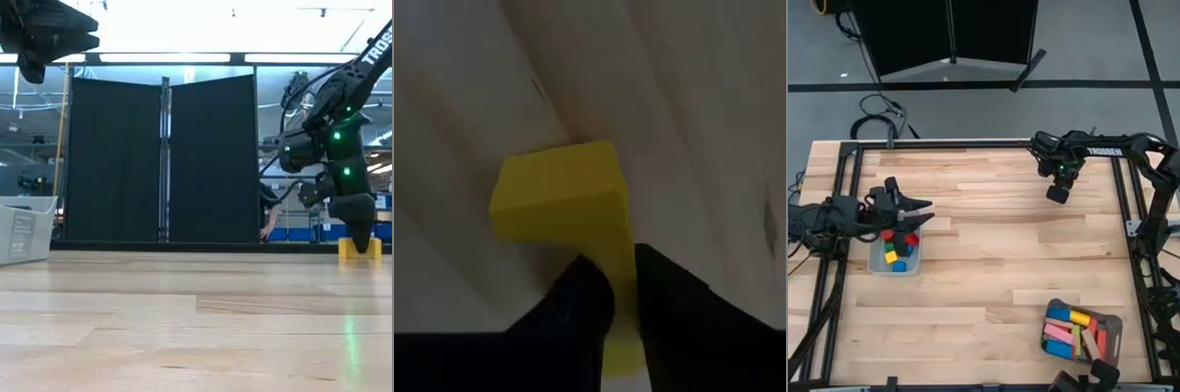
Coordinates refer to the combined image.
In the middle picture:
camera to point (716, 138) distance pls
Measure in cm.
10.2cm

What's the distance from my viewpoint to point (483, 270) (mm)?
104mm

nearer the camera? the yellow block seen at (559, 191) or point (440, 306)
The yellow block seen at (559, 191)

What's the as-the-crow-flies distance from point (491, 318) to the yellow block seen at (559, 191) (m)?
0.057m

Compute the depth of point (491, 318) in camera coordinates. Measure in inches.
4.4in

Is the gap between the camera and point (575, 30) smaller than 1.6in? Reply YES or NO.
NO

